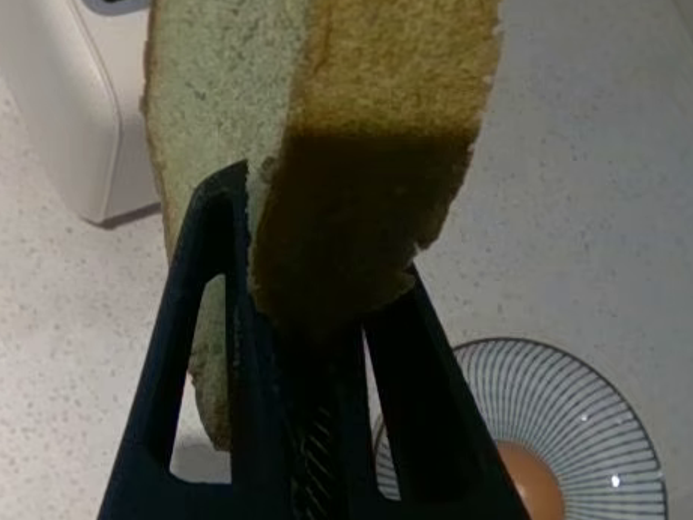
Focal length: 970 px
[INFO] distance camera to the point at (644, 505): 60.1 cm
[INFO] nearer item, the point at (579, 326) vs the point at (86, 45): the point at (86, 45)
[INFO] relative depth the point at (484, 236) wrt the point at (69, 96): 21.7 cm
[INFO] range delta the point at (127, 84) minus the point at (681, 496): -22.8 cm
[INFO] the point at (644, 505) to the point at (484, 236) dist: 18.4 cm
